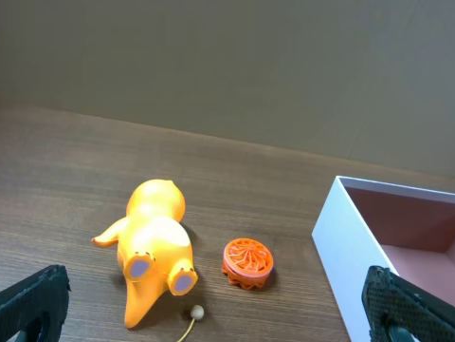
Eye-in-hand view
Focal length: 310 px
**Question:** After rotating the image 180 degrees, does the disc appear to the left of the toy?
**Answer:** yes

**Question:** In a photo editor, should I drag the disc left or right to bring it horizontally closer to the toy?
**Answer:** left

